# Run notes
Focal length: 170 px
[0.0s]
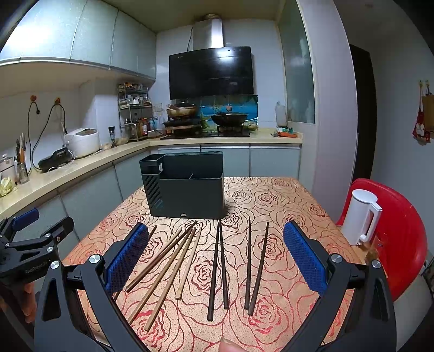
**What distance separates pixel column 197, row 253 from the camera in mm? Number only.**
314

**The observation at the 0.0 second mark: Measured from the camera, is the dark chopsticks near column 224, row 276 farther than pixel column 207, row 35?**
no

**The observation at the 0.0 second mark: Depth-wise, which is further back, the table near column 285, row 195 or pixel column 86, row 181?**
pixel column 86, row 181

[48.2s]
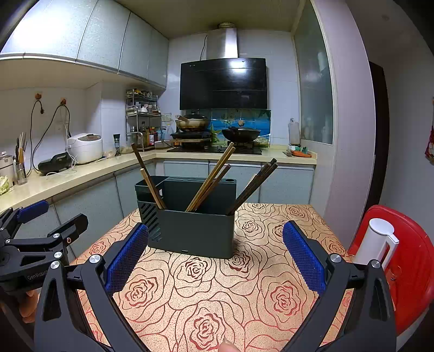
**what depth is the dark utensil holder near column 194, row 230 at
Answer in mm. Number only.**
324

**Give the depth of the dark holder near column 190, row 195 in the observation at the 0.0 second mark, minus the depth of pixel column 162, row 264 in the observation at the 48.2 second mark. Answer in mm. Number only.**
94

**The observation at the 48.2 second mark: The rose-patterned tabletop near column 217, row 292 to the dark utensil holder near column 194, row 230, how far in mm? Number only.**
134

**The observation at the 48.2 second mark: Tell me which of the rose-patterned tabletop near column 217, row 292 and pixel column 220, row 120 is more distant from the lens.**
pixel column 220, row 120

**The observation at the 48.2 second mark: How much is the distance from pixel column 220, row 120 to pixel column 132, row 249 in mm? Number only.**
1641

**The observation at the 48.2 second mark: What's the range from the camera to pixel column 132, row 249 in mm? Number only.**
81

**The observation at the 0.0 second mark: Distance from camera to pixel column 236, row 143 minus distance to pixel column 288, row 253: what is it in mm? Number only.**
891

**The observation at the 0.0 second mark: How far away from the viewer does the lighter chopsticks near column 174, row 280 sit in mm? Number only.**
244

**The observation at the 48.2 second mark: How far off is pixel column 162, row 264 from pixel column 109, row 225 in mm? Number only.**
698

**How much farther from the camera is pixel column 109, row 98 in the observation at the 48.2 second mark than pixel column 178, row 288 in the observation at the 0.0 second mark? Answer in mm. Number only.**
850

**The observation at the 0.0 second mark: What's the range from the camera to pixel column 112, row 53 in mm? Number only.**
869

